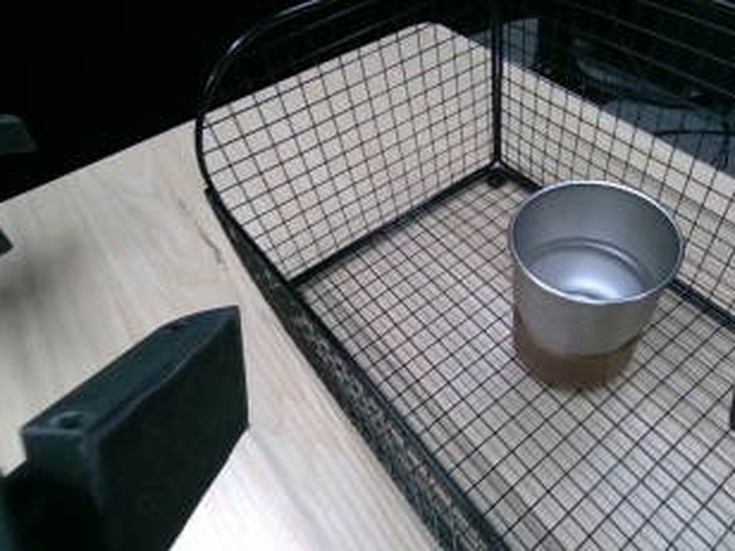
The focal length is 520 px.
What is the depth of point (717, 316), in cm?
30.7
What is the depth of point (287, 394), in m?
0.30
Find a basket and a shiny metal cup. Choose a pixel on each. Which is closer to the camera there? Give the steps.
Basket: at (385, 282), depth ≈ 34.8 cm
Shiny metal cup: at (595, 239), depth ≈ 28.6 cm
Comparison: 28.6 < 34.8
Closer: shiny metal cup
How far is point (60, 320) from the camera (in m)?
0.35
